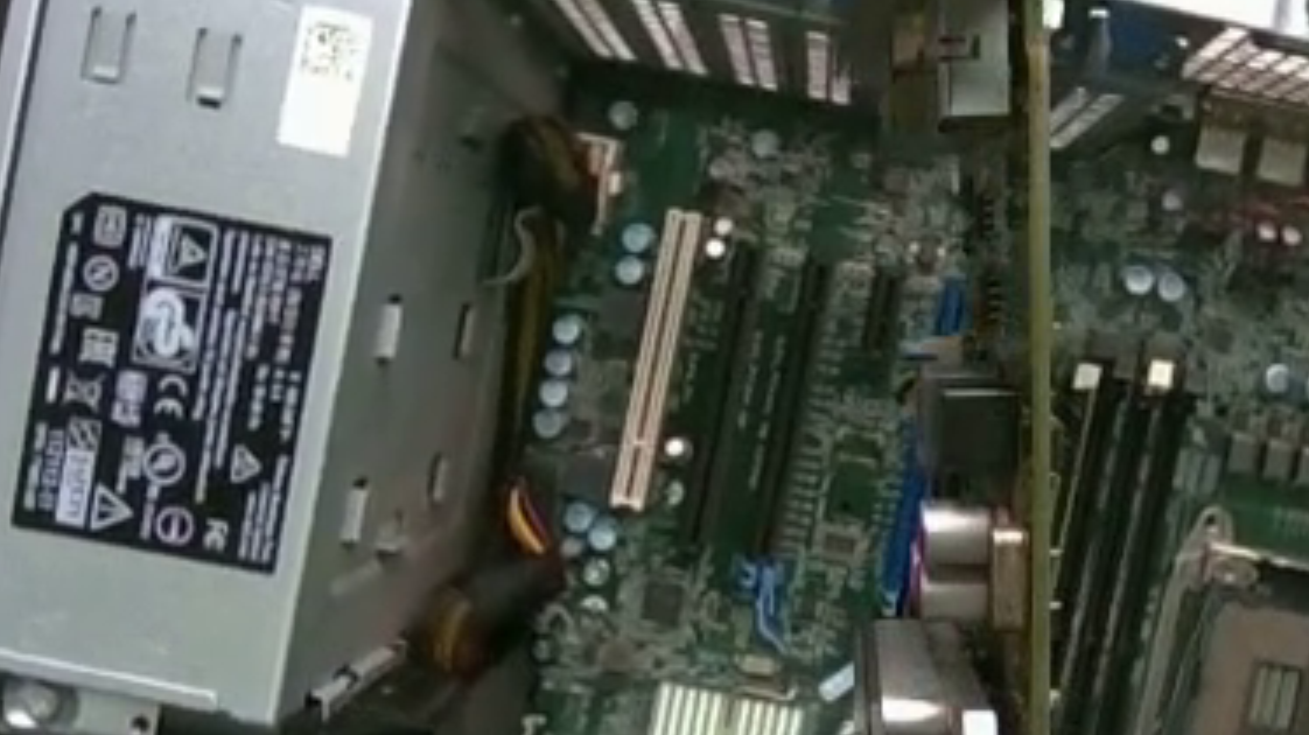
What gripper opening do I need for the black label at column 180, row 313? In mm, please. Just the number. 49
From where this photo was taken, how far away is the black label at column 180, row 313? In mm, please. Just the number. 255
